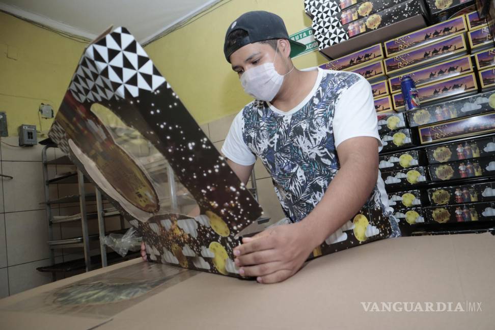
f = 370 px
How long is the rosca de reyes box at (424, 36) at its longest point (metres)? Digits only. 0.39
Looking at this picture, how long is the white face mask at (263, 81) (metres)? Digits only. 0.18
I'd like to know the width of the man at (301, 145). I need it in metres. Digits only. 0.47
